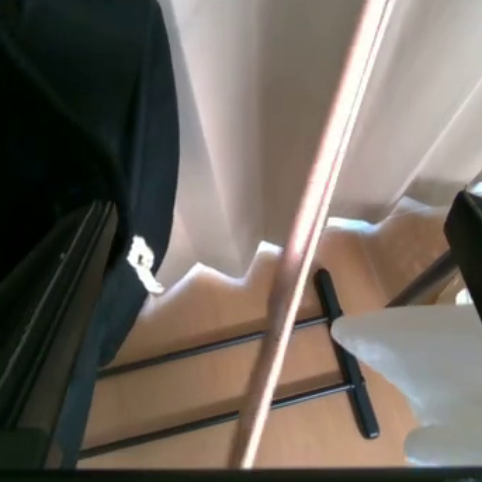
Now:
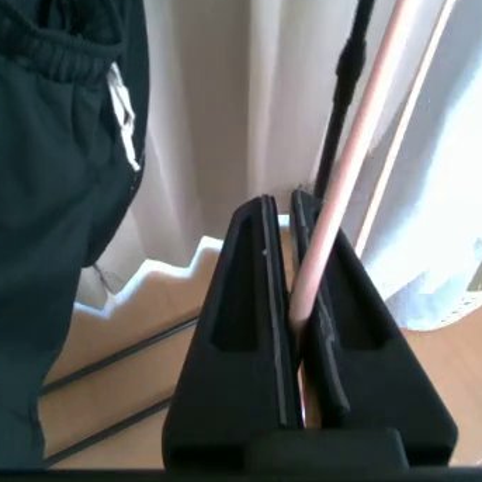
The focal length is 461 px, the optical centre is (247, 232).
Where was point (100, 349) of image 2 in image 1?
[133, 348]
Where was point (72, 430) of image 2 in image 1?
[91, 430]
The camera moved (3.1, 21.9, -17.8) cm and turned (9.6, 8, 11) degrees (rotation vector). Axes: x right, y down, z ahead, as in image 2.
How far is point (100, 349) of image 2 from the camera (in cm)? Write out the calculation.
Match in image 1: (133, 348)
Lens distortion: small
Without the rotation = (133, 348) rotated by (-9.6, -8, -11) degrees = (87, 471)
Disparity in y = 471 − 349 = 122 px
Pixels from centre = 471 − 232 = 239 px
Depth = (focal length × move down − pixels from centre × move ahead) ÷ disparity = (461 × 21.9 − 239 × (-17.8)) ÷ 122 = (10095.9 − (-4254.2)) ÷ 122 = 14350.1 ÷ 122 = 117.6 cm
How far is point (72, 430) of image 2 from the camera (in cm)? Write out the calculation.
Match in image 1: (91, 430)
Lens distortion: small
Without the rotation = (91, 430) rotated by (-9.6, -8, -11) degrees = (52, 583)
Disparity in y = 583 − 430 = 153 px
Pixels from centre = 583 − 232 = 351 px
Depth = (focal length × move down − pixels from centre × move ahead) ÷ disparity = (461 × 21.9 − 351 × (-17.8)) ÷ 153 = (10095.9 − (-6247.8)) ÷ 153 = 16343.7 ÷ 153 = 106.8 cm
